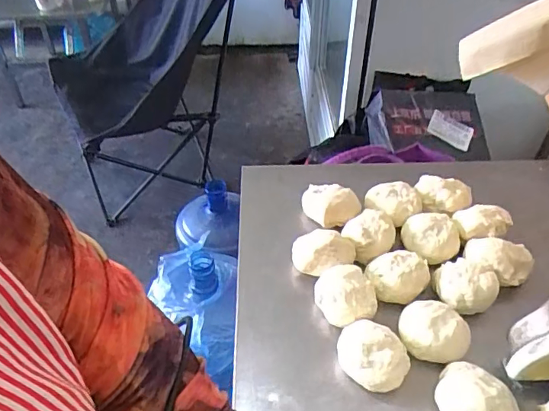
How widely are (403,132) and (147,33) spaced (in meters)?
1.036

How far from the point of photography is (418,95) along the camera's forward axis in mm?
1258

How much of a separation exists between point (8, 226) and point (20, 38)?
2182 mm

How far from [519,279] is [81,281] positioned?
0.508 m

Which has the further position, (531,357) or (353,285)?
(353,285)

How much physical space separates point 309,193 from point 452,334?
0.262 meters

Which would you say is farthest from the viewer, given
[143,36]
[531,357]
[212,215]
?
[143,36]

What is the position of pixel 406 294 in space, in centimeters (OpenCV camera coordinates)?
(15.0, 10.1, 57.5)

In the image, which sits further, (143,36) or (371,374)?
(143,36)

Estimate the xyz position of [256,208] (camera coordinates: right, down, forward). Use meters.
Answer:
(-0.026, 0.005, 0.704)

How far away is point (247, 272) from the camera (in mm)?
626

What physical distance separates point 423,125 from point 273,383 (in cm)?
83.8

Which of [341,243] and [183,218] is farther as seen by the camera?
[183,218]

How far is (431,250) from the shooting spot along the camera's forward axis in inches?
24.38

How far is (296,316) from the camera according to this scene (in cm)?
58.5

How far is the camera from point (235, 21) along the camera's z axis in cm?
227.5

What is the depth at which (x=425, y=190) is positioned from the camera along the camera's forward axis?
691 mm

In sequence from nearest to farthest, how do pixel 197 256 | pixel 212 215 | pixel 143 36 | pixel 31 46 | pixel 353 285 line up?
pixel 353 285, pixel 197 256, pixel 212 215, pixel 143 36, pixel 31 46

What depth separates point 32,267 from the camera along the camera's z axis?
0.238 meters

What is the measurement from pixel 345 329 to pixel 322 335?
4.1cm

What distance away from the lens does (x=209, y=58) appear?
253.6 cm

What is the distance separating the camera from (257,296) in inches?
23.56

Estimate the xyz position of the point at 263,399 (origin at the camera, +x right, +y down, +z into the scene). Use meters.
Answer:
(-0.011, 0.196, 0.501)
